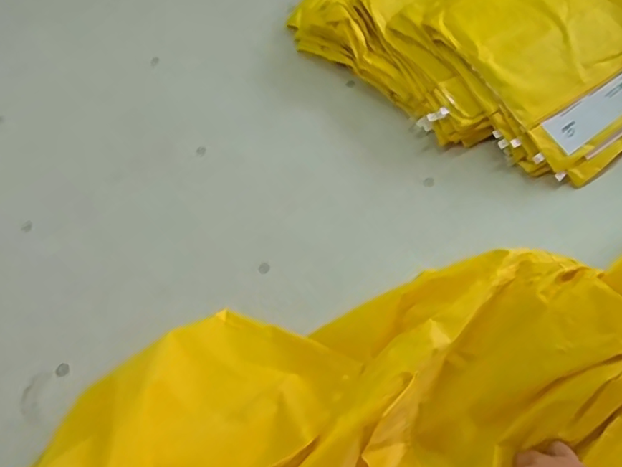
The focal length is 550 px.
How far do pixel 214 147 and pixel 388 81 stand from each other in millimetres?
271

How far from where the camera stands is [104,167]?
33.57 inches

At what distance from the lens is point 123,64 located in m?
0.96

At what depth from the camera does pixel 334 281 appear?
690 mm

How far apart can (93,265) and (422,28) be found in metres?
0.57

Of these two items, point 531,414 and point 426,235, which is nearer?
point 531,414

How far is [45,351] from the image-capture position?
27.27 inches

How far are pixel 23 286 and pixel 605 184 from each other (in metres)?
0.76

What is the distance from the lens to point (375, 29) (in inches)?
32.87

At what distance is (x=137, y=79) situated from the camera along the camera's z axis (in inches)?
36.91

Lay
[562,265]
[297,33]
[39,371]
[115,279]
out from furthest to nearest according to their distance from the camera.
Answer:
1. [297,33]
2. [115,279]
3. [39,371]
4. [562,265]

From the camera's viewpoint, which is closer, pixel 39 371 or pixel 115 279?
pixel 39 371

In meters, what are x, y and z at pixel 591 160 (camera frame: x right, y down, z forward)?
(0.378, -0.098, 0.685)

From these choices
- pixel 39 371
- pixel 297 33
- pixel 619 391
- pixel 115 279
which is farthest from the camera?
pixel 297 33

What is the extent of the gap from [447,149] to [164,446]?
505 millimetres

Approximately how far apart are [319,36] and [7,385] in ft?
2.06

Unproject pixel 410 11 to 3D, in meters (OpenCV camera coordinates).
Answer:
(0.158, -0.346, 0.824)

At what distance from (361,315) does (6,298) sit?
1.478 ft

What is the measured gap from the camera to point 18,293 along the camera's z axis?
29.28 inches

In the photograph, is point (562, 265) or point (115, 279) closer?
point (562, 265)

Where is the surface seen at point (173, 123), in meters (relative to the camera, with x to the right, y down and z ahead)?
(-0.206, -0.172, 0.878)

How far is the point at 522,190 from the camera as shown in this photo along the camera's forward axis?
0.71 m

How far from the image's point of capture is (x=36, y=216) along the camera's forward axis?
805mm
